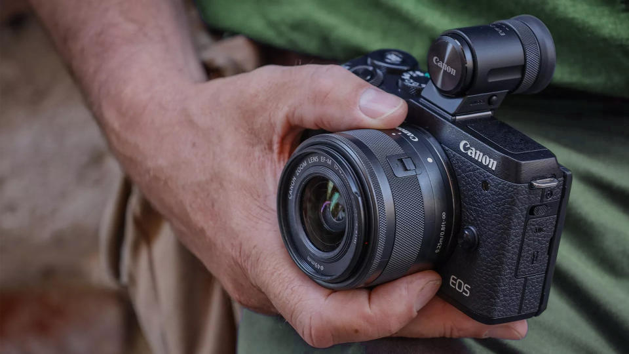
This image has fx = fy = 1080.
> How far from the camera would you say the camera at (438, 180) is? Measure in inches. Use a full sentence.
The camera at (438, 180) sits 16.5 inches from the camera.
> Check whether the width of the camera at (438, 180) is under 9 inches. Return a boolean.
True
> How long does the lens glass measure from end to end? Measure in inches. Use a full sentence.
The estimated length of the lens glass is 1.2 inches.
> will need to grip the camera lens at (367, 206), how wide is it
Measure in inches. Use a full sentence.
The width across the camera lens at (367, 206) works out to 2.3 inches.
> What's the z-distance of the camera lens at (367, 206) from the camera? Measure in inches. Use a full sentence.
From the lens, the camera lens at (367, 206) is about 15.8 inches away.
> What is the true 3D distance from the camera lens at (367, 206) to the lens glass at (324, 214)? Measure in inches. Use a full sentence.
The camera lens at (367, 206) and the lens glass at (324, 214) are 1.6 inches apart.
